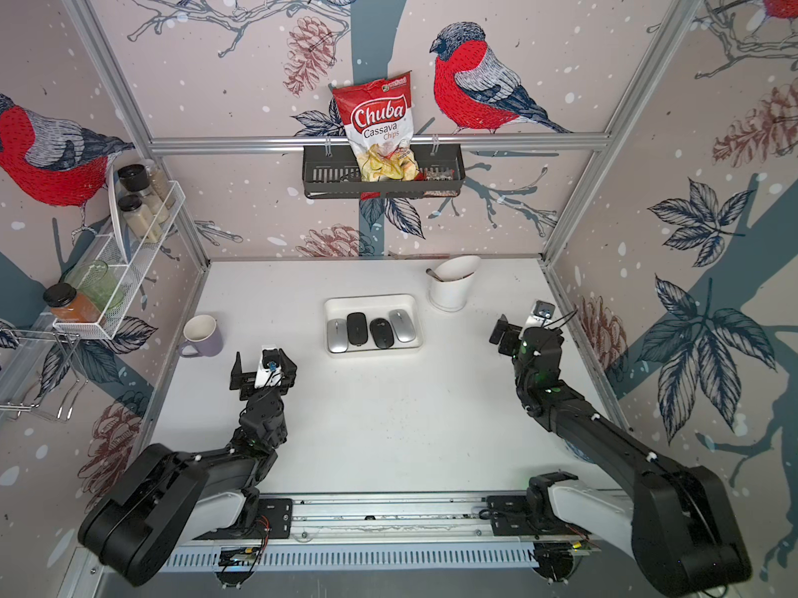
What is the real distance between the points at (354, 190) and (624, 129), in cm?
68.6
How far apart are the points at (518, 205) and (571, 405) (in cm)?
73.9
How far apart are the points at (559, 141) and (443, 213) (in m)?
0.363
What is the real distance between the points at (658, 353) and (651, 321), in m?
0.075
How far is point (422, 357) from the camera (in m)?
0.992
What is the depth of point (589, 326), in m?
1.070
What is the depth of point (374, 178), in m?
0.876
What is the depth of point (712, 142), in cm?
68.7
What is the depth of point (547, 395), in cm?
63.1
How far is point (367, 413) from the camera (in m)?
0.895
